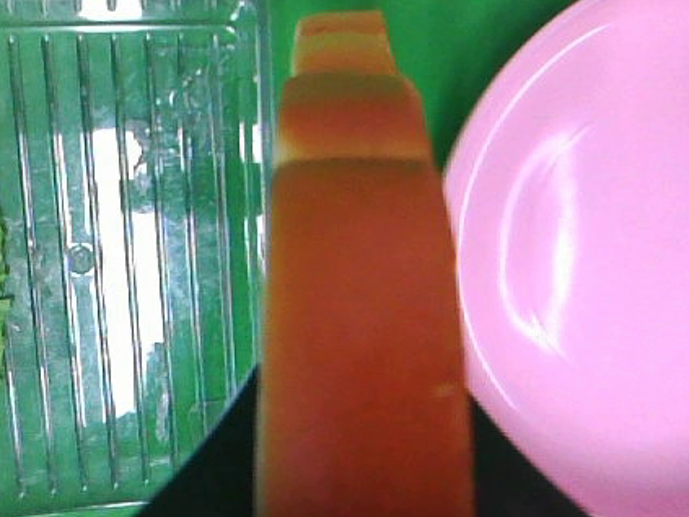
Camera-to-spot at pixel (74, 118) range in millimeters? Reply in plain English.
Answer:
Around 275 millimeters.
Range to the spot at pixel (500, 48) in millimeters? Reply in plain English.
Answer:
Approximately 292 millimeters.
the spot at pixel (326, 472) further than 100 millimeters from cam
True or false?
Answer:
false
